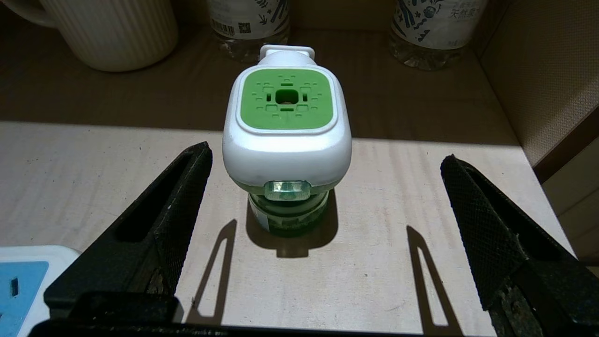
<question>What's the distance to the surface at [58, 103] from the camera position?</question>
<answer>24.7 cm</answer>
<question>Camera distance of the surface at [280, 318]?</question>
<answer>15.0 cm</answer>
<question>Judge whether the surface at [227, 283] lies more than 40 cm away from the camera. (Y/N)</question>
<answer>N</answer>
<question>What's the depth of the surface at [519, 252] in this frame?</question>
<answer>7.5 cm</answer>
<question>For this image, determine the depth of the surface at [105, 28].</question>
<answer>23.8 cm</answer>
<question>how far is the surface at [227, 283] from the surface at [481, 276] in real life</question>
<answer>12.0 cm</answer>
